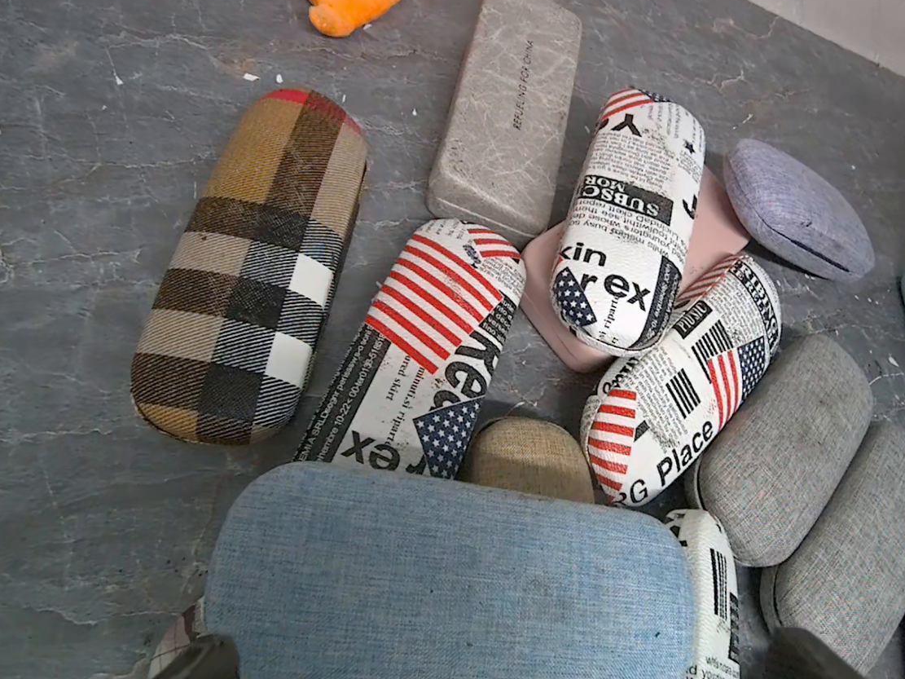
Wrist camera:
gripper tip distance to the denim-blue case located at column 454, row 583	2.8 inches
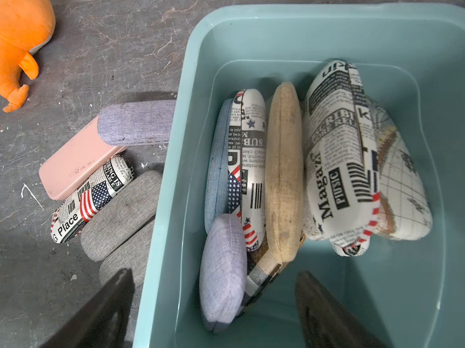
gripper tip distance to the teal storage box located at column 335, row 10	8.0 inches
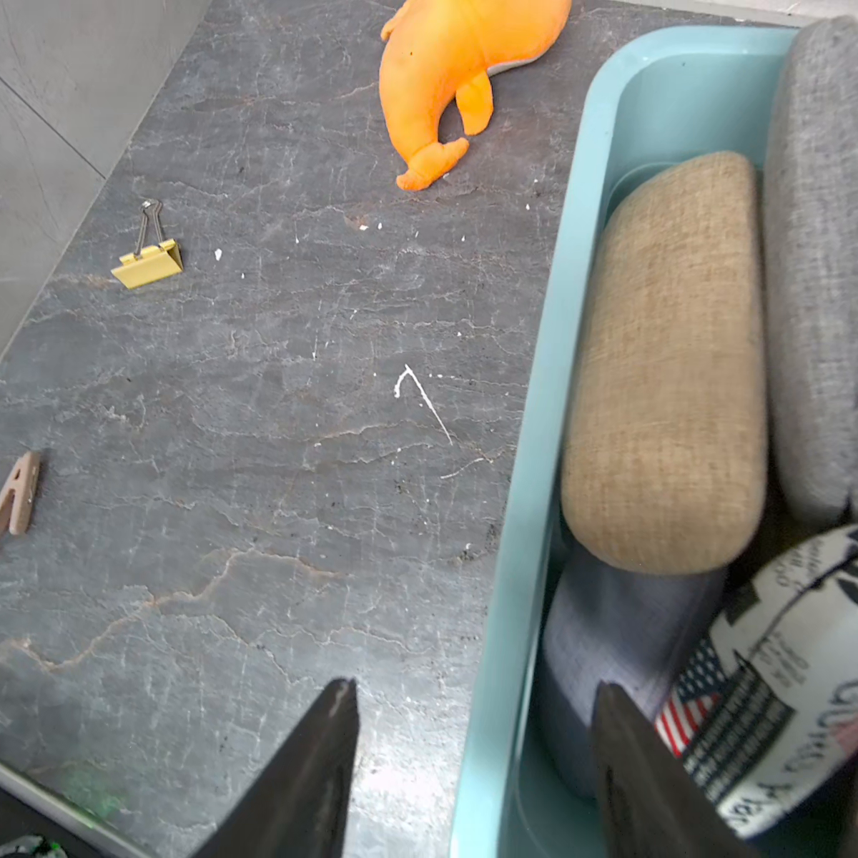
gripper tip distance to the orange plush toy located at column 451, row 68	16.9 inches
